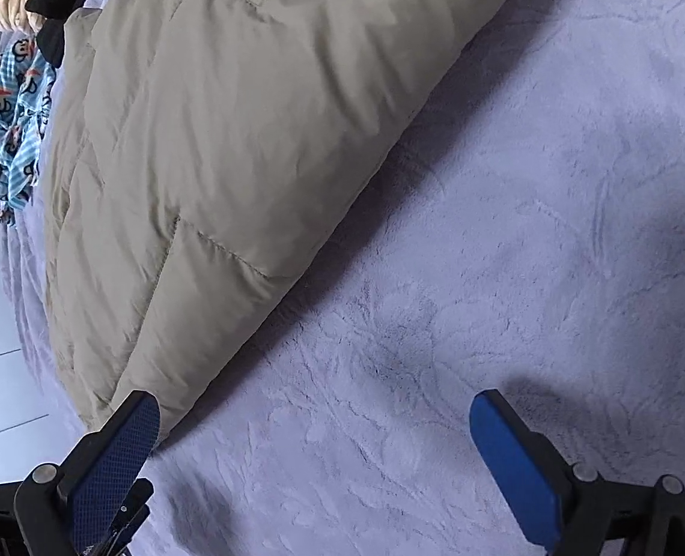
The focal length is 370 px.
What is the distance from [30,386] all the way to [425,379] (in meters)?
1.905

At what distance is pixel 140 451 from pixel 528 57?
178 millimetres

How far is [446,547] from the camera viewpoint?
0.137 metres

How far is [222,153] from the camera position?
0.361ft

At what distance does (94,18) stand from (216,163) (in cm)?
25.5

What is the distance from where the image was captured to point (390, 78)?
0.302ft

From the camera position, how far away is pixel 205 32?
10.6 cm

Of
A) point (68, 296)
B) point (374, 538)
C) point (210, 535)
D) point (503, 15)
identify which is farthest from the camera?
point (210, 535)

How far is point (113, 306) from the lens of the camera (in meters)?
0.180

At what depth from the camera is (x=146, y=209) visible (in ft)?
0.452

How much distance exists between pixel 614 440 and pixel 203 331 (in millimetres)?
170

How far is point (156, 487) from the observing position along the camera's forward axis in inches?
13.98

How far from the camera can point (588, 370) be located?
0.331ft

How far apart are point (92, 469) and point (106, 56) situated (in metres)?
0.193

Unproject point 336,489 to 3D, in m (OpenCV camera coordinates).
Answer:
(-0.001, 0.115, 0.180)

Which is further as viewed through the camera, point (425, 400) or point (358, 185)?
point (425, 400)

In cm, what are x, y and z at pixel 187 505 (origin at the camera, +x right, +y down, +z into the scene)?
(-15.9, 24.0, 31.1)

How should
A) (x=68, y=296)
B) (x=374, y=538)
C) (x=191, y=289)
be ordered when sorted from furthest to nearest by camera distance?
1. (x=68, y=296)
2. (x=374, y=538)
3. (x=191, y=289)

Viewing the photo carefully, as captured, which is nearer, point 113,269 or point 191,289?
point 191,289

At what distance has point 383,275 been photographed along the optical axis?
153mm

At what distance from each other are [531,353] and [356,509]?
0.127 m

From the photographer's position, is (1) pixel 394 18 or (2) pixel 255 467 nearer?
(1) pixel 394 18

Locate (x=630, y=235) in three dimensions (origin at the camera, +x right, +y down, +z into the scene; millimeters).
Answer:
(89, -14, 89)
